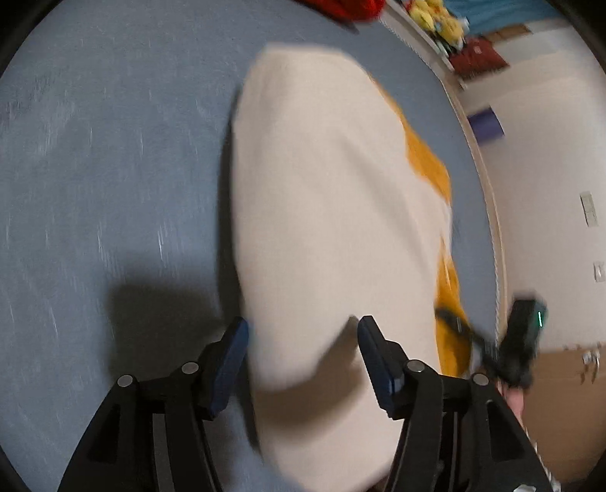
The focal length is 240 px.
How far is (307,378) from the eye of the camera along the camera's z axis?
104 millimetres

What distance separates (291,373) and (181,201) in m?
0.133

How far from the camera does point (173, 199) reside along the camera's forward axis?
14.7 cm

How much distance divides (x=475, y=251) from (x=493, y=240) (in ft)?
1.396

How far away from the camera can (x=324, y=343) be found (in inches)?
4.36

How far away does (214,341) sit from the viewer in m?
0.146

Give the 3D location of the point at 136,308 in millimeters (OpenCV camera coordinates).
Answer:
(-107, 38, 120)

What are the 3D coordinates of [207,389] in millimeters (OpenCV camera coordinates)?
(-32, 47, 62)

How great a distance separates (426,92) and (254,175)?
0.883m

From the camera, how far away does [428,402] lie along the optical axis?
0.052 meters

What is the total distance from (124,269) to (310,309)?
4.74 inches

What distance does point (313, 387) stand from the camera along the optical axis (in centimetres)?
10.4

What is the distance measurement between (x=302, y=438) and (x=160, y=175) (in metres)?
0.194

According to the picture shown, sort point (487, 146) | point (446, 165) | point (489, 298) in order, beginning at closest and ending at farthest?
point (446, 165) → point (489, 298) → point (487, 146)

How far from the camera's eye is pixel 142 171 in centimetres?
13.6

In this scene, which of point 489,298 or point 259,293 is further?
point 489,298

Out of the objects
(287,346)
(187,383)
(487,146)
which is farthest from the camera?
(487,146)

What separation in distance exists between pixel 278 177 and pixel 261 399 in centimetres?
12.0

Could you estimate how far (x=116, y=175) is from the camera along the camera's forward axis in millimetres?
124

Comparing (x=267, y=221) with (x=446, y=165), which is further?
(x=446, y=165)

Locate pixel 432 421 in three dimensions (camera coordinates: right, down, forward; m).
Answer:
(0.035, 0.047, 0.043)

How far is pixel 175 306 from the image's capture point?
13.6 centimetres

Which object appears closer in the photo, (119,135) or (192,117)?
(119,135)
